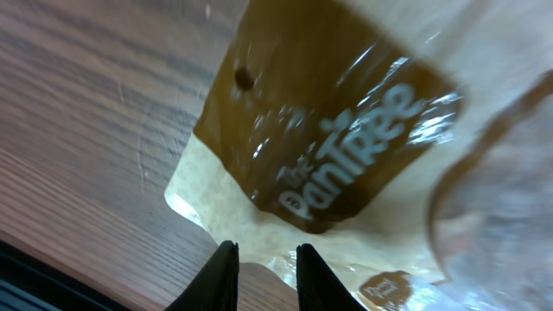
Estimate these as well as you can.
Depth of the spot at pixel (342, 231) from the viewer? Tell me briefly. 5.1 inches from the camera.
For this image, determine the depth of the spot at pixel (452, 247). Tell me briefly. 4.9 inches from the camera.
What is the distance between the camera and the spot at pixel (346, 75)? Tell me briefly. 4.0 inches.
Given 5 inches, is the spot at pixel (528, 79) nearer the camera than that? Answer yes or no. Yes
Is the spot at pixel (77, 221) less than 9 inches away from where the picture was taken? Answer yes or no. Yes
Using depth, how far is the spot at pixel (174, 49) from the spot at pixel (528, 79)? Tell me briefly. About 4.9 inches, straight-line.
